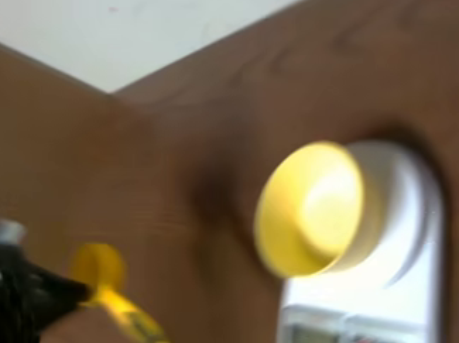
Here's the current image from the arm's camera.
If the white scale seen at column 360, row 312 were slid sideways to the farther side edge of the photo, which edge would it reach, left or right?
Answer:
left
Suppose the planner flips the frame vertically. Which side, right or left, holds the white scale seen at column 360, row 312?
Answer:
right
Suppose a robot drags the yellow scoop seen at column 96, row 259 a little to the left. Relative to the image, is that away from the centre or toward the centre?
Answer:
away from the centre
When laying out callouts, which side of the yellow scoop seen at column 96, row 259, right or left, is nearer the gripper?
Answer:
right
